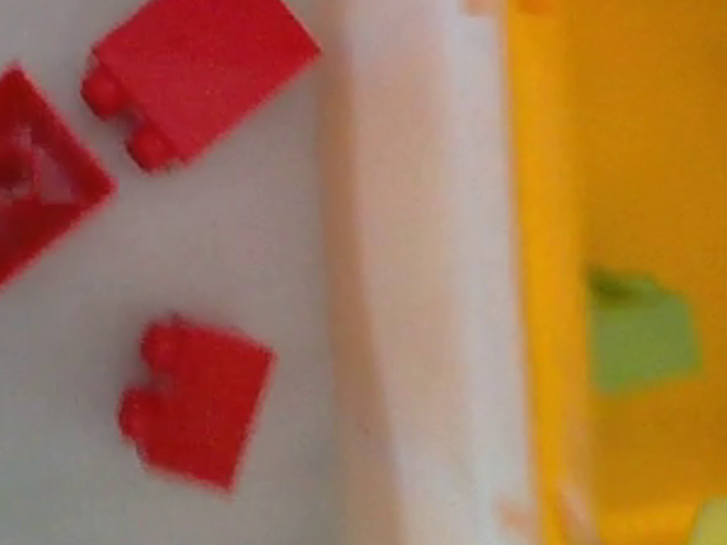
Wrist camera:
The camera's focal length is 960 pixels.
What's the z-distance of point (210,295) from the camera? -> 230 millimetres
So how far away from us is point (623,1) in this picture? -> 259 millimetres
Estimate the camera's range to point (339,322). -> 232 millimetres
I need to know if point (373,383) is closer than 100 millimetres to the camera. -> no
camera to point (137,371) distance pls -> 225 millimetres
